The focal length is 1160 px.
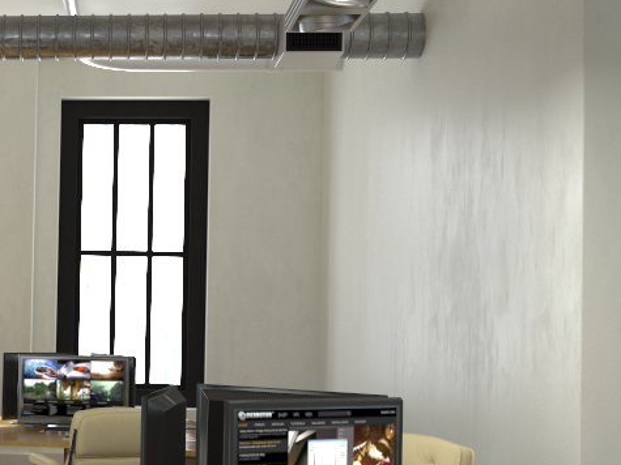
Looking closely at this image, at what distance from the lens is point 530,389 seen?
6.34 m

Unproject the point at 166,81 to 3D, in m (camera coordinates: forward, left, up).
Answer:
(12.50, 1.50, 1.61)

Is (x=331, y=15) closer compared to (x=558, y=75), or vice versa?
(x=331, y=15)

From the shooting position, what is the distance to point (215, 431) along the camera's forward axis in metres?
4.69

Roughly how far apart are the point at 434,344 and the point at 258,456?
4391mm

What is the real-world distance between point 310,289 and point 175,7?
3415 mm

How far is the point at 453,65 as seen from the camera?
7948mm

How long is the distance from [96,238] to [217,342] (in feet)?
25.8

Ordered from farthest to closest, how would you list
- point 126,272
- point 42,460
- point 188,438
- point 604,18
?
point 126,272 > point 188,438 > point 42,460 > point 604,18

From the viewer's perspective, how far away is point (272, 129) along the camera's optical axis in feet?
41.5

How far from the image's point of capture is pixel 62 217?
12.4m

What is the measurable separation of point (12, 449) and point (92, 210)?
8.45 m

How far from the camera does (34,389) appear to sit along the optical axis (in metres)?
8.17

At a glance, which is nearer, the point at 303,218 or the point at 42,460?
the point at 42,460

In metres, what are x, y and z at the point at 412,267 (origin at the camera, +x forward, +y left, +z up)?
(8.79, -0.69, -0.25)

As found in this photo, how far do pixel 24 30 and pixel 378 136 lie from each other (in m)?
3.19

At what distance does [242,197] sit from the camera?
1253cm

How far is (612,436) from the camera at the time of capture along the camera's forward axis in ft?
18.8

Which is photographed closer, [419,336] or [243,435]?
[243,435]

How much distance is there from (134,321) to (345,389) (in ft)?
30.9

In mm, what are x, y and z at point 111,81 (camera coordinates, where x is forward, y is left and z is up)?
(12411, 2076, 1627)

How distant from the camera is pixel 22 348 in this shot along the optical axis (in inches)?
465

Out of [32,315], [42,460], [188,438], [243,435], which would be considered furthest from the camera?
[32,315]
